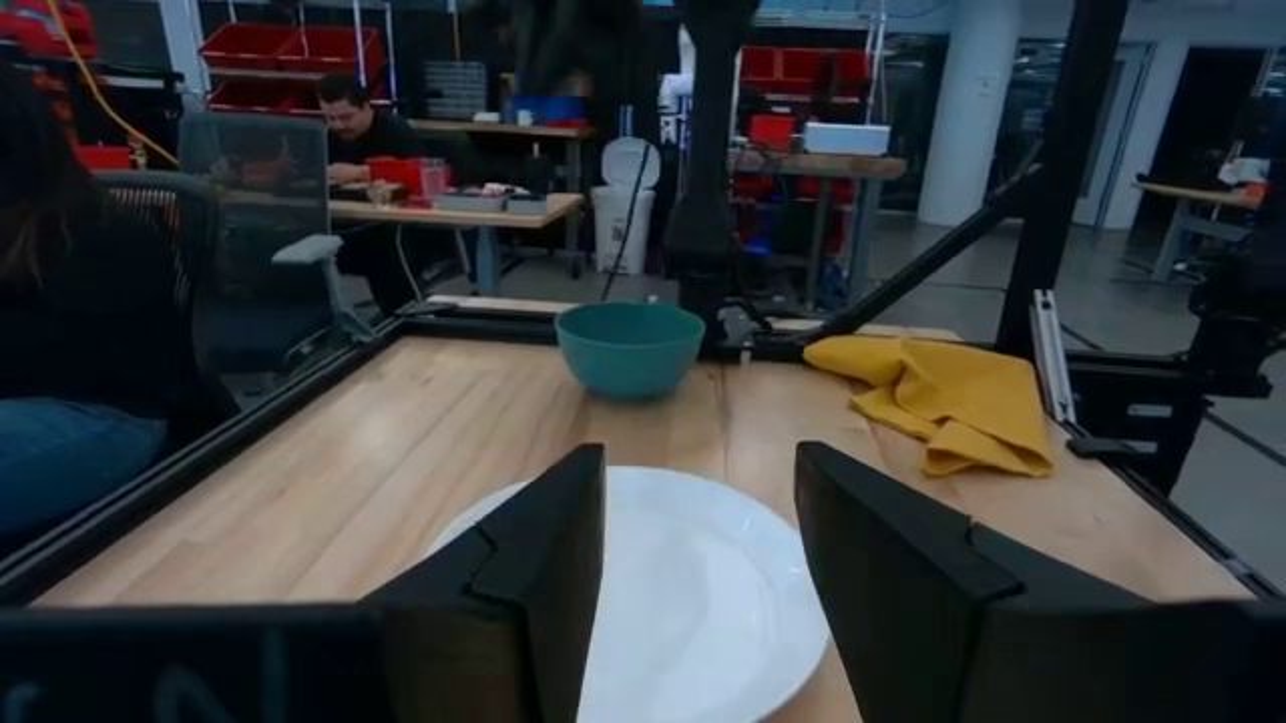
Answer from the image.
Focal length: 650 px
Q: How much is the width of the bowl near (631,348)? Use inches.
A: 5.3
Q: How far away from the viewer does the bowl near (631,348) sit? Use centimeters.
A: 61.3
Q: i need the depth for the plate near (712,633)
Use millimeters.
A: 358
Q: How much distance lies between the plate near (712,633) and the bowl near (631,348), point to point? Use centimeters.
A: 30.8
